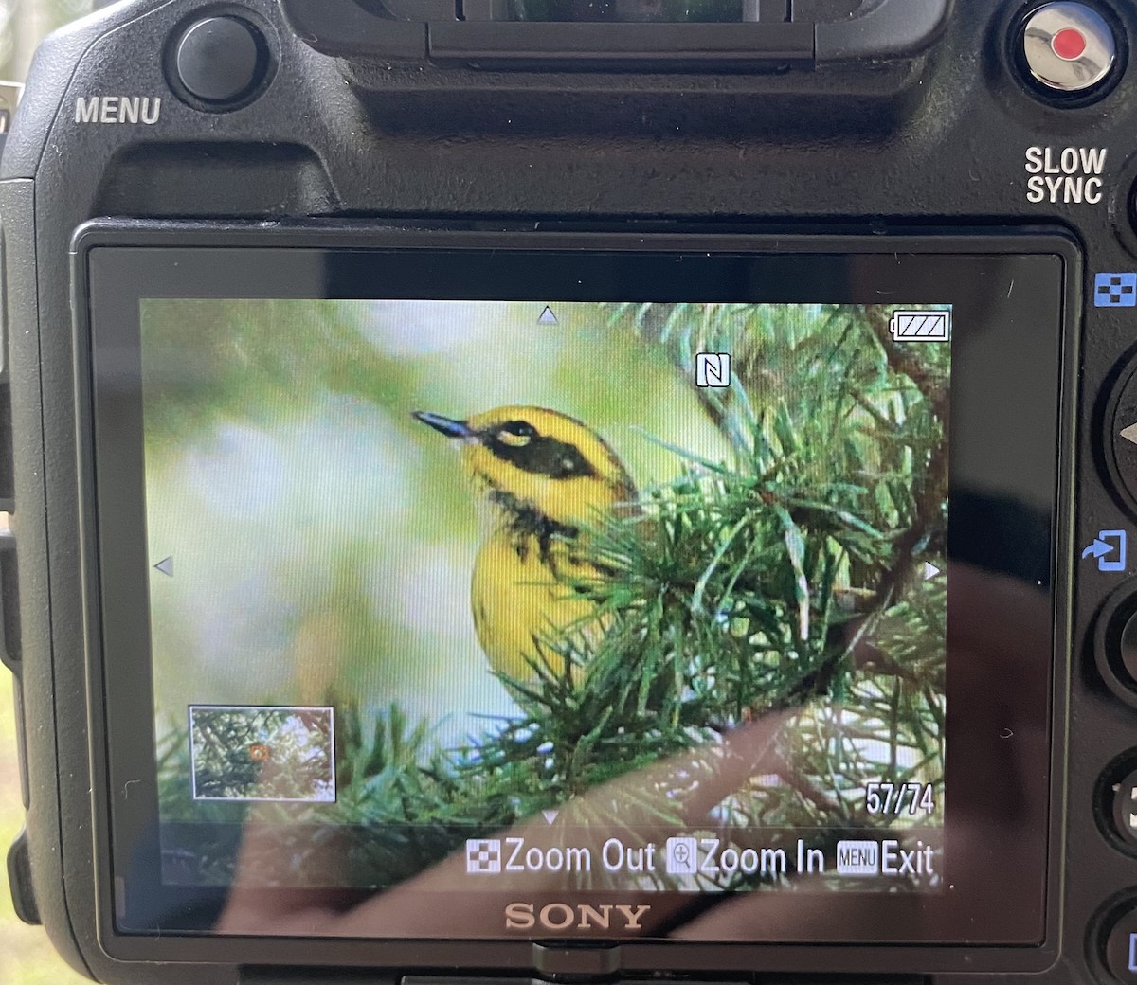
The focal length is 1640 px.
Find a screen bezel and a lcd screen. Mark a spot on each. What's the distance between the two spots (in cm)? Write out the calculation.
Screen bezel: pixel (512, 280), depth ≈ 12.2 cm
Lcd screen: pixel (578, 598), depth ≈ 12.4 cm
Offset across the image ≈ 2.4 cm
Depth offset = 12.4 − 12.2 = 0.2 cm
Total distance = √(offset across the image² + depth offset²) = √(2.4² + 0.2²) = 2.4 cm
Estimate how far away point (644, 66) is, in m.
0.12
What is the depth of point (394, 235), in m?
0.12
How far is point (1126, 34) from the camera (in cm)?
12.1
